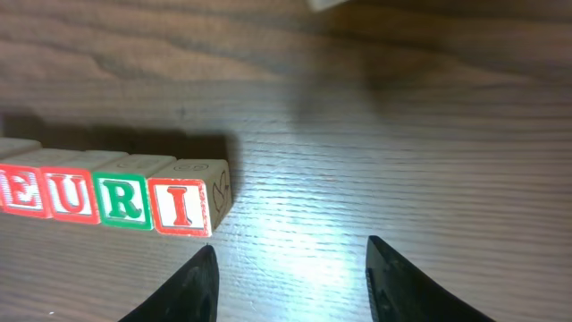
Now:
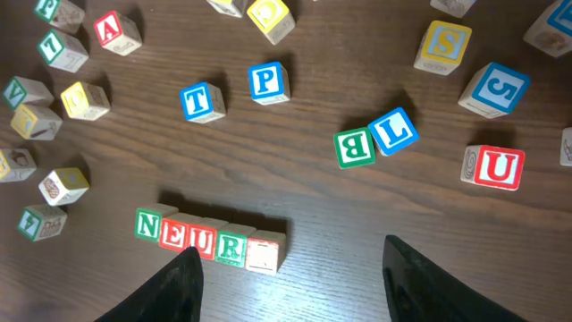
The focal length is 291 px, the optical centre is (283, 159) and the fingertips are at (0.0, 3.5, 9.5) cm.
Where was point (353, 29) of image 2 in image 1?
out of view
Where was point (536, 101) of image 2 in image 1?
out of view
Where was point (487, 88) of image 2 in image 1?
out of view
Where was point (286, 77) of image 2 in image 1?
out of view
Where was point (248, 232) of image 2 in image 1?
[154, 166]
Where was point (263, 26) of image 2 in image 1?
out of view
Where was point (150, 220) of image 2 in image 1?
out of view
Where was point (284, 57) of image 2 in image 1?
out of view
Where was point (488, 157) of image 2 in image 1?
out of view
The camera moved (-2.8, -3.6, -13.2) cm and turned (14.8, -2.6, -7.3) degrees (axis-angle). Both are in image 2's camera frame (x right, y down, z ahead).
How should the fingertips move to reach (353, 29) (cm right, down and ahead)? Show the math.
Match in image 1: out of view, so can't triangulate
Estimated depth ~ 26.8 cm
Right of the camera = (x - centre x) * depth / focal length = (353 - 283) * 26.8 / 291 = 6.4 cm
Down from the camera = (y - centre y) * depth / focal length = (29 - 159) * 26.8 / 291 = -12.0 cm
Offset = (right, down, depth) - fingertips = (6.4, -12.0, 26.8) - (0.0, 3.5, 9.5) = (6.4, -15.5, 17.3) cm
Between the fingers? no
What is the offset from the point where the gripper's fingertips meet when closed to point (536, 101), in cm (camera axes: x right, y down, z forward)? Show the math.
Match in image 1: out of view, so can't triangulate
Estimated depth ~ 23.5 cm
Right of the camera ~ 20.8 cm
Down from the camera ~ -4.7 cm
Offset = (right, down, depth) - fingertips = (20.8, -4.7, 23.5) - (0.0, 3.5, 9.5) = (20.8, -8.2, 14.0) cm
Between the fingers? no
